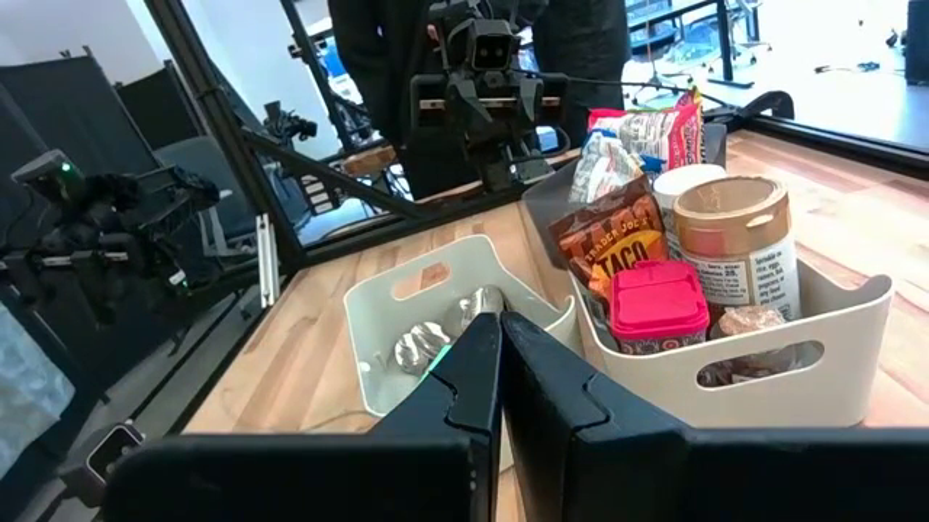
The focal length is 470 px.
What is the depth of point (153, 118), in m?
3.31
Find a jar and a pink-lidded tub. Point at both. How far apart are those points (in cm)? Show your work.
Jar: at (752, 254), depth ≈ 24.9 cm
Pink-lidded tub: at (659, 312), depth ≈ 23.8 cm
Offset across the image ≈ 6.2 cm
Depth offset = 24.9 − 23.8 = 1.1 cm
Distance = √(offset across the image² + depth offset²) = √(6.2² + 1.1²) = 6.3 cm
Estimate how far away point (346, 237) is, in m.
0.81
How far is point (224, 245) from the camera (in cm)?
291.1
